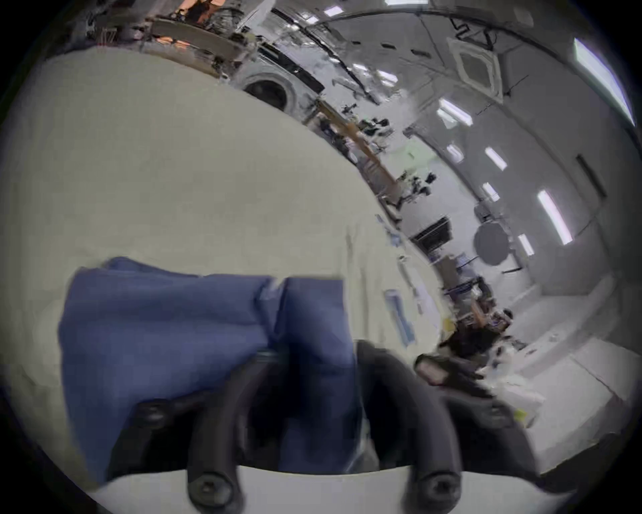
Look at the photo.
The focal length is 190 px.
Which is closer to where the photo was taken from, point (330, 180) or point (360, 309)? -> Point (360, 309)
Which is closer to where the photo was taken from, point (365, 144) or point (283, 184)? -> Point (283, 184)
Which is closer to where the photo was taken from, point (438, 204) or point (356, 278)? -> Point (356, 278)
